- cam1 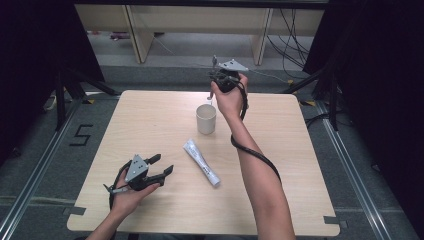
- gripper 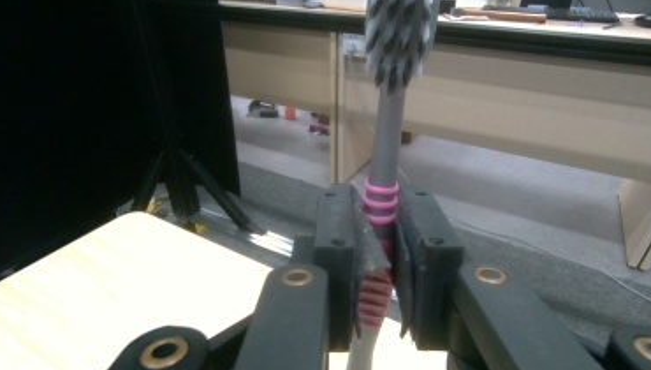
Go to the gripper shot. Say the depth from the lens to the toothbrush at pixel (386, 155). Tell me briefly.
The depth of the toothbrush at pixel (386, 155) is 0.09 meters.
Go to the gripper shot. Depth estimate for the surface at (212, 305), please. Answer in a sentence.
The z-distance from the camera to the surface at (212, 305) is 0.37 meters.
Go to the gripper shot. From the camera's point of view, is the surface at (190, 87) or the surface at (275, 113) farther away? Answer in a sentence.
Between the surface at (275, 113) and the surface at (190, 87), the greater distance from the camera belongs to the surface at (275, 113).
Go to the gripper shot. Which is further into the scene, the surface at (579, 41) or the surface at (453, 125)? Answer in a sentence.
Seen from the camera, of the surface at (579, 41) and the surface at (453, 125) the further one is the surface at (453, 125).
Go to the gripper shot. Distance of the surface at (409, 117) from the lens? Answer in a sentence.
The camera sees the surface at (409, 117) at a depth of 1.46 meters.
